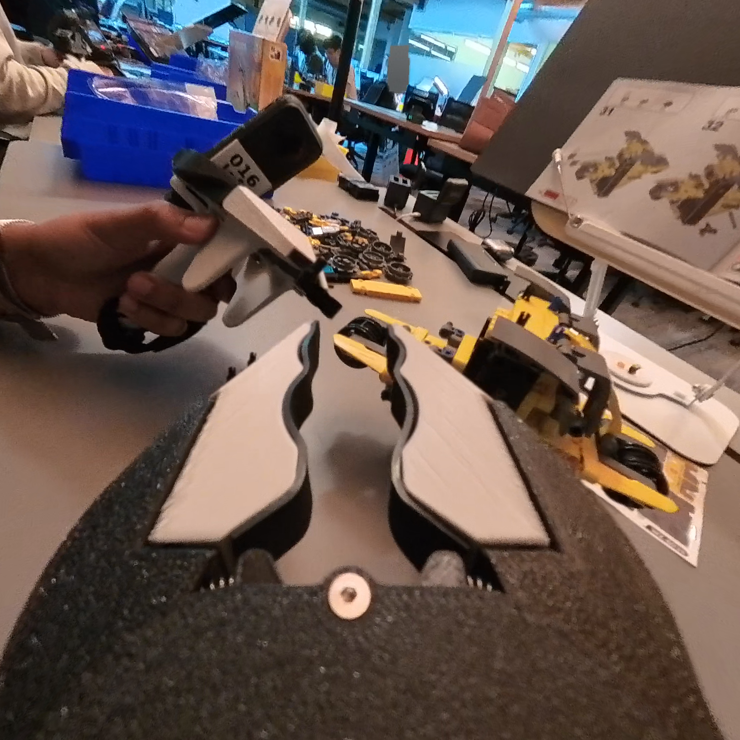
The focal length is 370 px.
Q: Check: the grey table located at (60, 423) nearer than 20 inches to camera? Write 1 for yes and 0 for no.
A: 1
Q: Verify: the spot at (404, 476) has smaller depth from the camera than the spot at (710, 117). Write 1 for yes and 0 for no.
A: 1
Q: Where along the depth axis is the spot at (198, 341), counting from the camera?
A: 12 inches.
